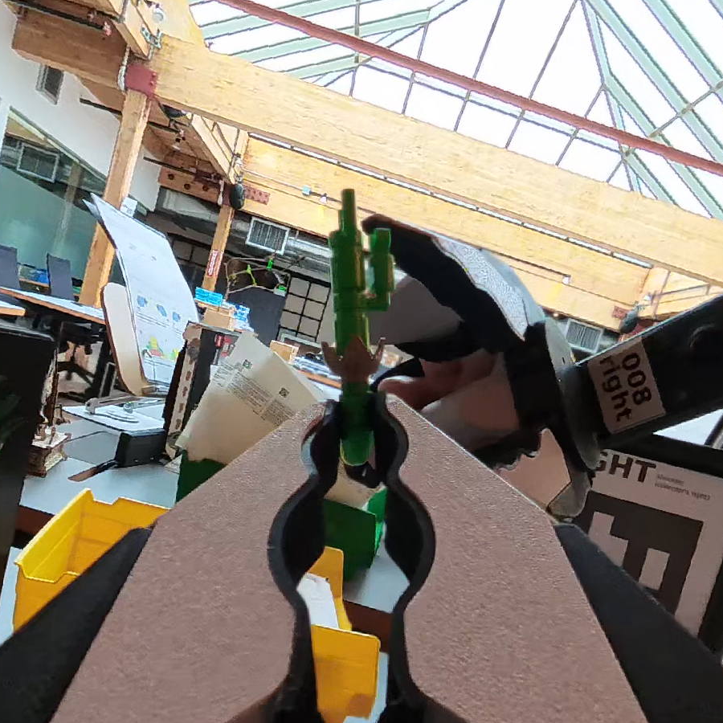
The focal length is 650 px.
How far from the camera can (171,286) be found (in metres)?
1.60

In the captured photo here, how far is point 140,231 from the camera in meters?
1.59

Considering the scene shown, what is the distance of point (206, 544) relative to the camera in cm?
8.9

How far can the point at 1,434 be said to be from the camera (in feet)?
1.39

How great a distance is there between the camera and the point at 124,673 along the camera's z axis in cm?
6.9

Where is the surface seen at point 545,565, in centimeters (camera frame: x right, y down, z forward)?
(2.5, 2.8, 8.5)

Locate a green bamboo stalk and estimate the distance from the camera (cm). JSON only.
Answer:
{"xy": [354, 308], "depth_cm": 14.5}

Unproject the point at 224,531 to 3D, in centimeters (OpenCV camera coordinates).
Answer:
(-2.0, 2.5, 9.2)

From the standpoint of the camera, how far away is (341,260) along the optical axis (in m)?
0.15

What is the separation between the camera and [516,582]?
0.08 metres

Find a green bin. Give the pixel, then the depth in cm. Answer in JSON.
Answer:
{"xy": [343, 524], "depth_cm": 83.9}

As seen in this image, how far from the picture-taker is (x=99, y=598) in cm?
8.0
